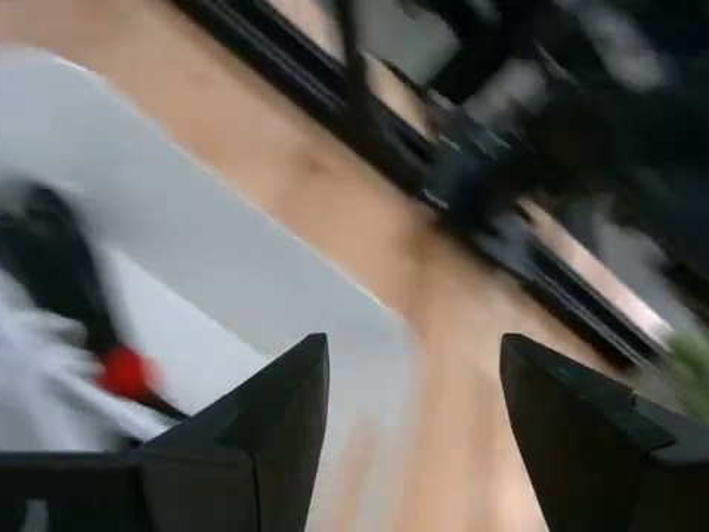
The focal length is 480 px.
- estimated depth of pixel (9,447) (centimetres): 17.3
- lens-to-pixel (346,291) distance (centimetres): 21.2
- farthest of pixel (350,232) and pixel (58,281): pixel (350,232)
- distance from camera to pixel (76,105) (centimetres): 18.9
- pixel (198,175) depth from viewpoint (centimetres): 19.5
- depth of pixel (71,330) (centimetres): 19.4
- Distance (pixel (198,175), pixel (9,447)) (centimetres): 11.9
